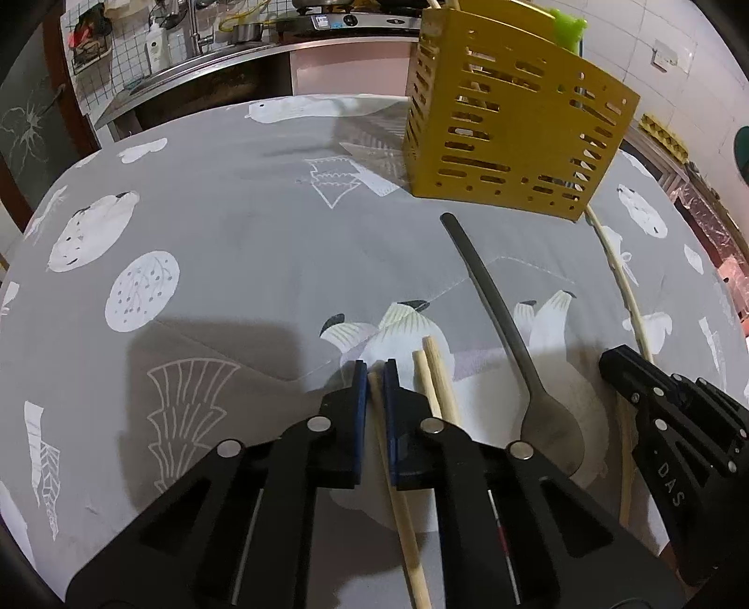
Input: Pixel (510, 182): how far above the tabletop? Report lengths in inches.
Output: 0.8 inches
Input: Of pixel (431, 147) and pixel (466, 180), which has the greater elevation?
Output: pixel (431, 147)
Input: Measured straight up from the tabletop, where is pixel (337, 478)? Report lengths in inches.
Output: 1.7 inches
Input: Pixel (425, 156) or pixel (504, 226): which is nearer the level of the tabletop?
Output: pixel (504, 226)
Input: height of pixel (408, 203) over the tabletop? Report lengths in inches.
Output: 0.0 inches
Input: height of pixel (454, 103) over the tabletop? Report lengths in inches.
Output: 2.7 inches
